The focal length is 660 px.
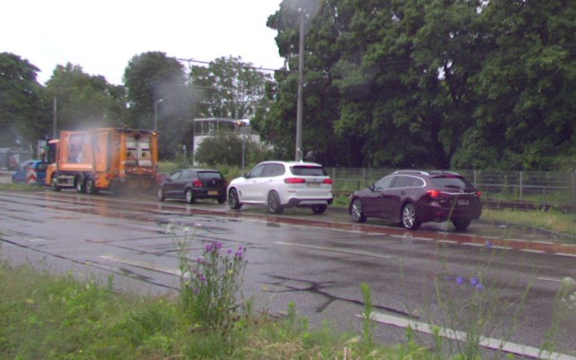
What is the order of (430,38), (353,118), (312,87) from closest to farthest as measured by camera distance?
(430,38) < (353,118) < (312,87)

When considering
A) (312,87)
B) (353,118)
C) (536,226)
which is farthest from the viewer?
(312,87)

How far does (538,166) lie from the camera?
3093 cm

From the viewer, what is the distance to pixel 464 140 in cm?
3472

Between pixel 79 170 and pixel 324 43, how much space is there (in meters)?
17.1

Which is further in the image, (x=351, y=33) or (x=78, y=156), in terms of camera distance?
(x=351, y=33)

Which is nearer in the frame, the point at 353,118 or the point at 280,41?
the point at 353,118

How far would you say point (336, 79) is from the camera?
46.5m

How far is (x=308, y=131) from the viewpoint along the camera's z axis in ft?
147

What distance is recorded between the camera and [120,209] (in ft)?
110

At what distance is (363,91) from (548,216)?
27.5m

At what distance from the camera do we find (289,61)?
1921 inches

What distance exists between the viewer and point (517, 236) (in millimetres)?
17514

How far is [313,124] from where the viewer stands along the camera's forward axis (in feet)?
151

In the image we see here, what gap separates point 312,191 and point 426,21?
16.1 meters

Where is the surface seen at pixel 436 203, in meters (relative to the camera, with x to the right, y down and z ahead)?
(3.64, 0.56, 15.78)

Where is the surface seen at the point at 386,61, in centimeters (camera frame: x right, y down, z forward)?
(581, -676, 3800)

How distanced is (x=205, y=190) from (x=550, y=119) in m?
16.3

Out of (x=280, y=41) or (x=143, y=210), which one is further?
(x=280, y=41)

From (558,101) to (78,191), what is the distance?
24.5 metres

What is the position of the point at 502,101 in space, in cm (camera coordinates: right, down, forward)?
(1089, -385, 3210)

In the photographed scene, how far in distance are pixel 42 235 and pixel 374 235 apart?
6.84 meters

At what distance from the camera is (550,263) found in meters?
30.5
